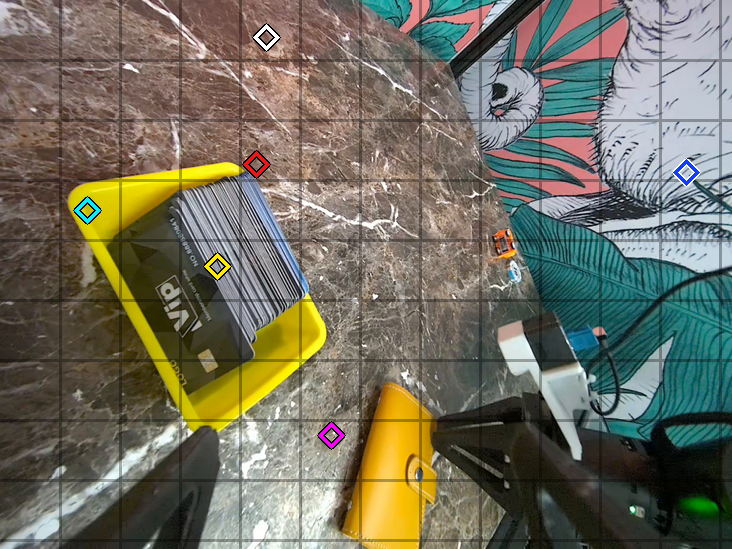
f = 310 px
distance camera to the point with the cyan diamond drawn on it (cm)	14.6
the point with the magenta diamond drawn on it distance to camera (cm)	24.2
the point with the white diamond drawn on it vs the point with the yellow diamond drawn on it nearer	point with the yellow diamond drawn on it
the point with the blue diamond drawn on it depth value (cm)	53.0
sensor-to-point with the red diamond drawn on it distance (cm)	26.7
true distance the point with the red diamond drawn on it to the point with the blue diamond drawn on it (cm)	70.2
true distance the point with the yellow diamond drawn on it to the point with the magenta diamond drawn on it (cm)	15.1
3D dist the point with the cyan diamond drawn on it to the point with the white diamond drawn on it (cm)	27.6
